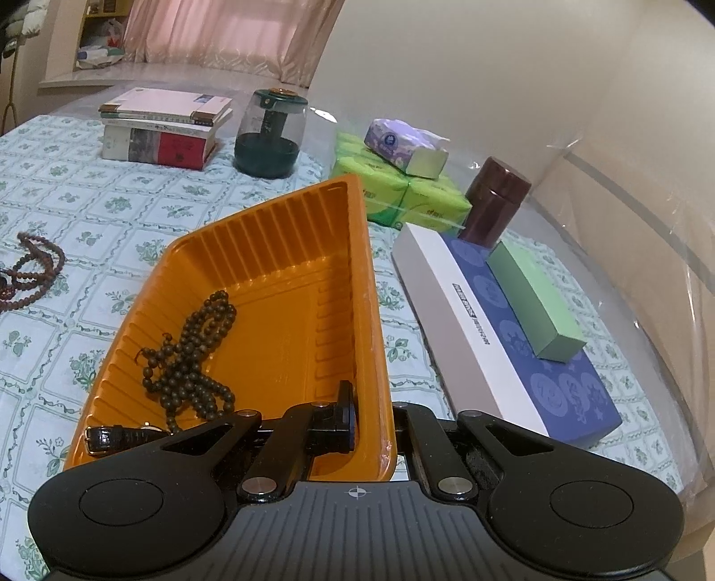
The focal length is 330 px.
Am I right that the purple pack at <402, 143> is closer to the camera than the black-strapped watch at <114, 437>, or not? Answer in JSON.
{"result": false}
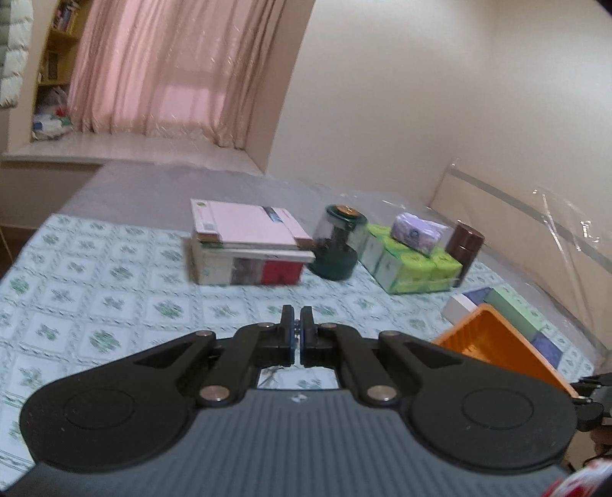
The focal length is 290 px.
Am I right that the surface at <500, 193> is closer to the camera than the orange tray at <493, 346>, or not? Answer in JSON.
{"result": false}
